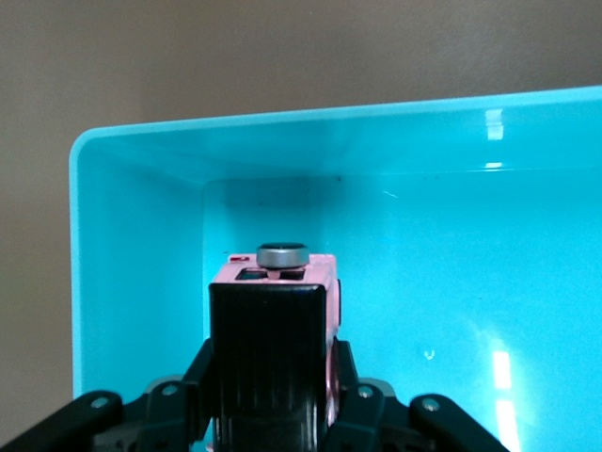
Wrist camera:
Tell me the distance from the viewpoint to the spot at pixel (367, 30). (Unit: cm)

20.9

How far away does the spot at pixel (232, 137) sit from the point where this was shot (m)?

0.160

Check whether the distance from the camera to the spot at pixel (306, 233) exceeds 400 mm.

no

